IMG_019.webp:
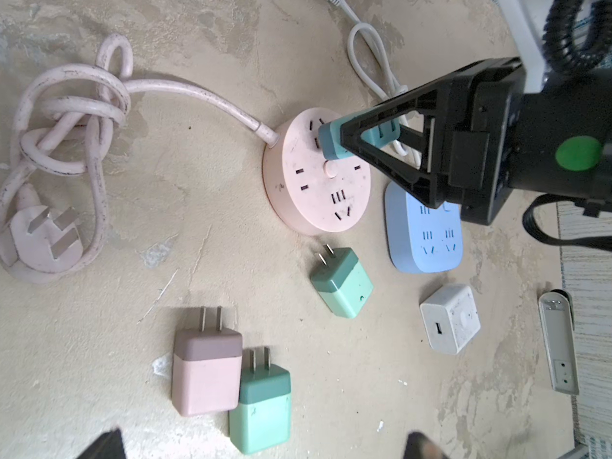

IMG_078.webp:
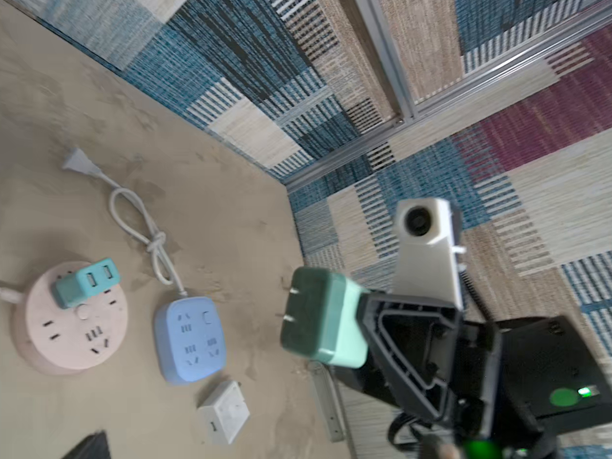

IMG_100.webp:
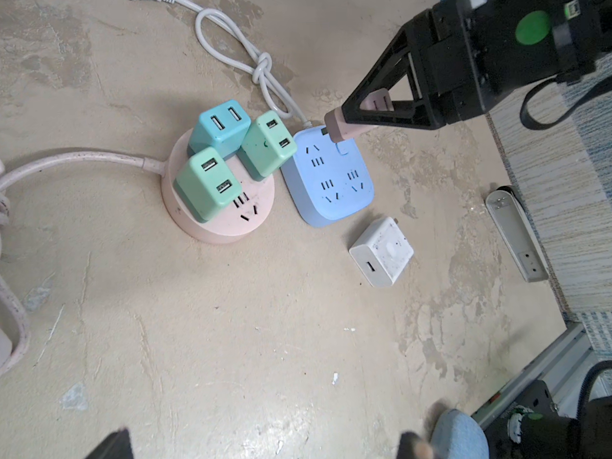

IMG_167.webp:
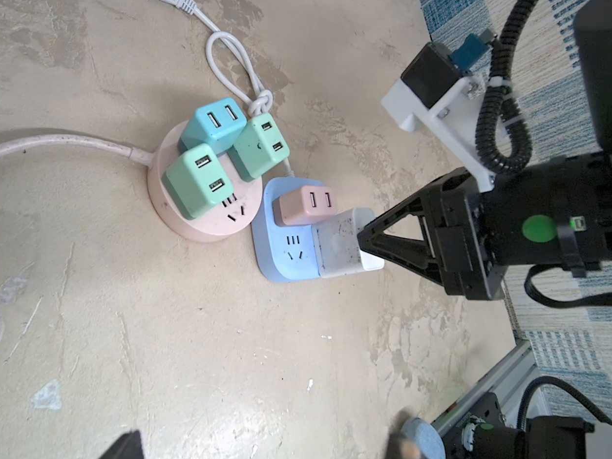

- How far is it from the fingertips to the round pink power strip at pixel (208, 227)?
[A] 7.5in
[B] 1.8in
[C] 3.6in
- [A]
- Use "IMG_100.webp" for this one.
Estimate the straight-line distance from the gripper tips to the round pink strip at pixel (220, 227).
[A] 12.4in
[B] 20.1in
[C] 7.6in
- [C]
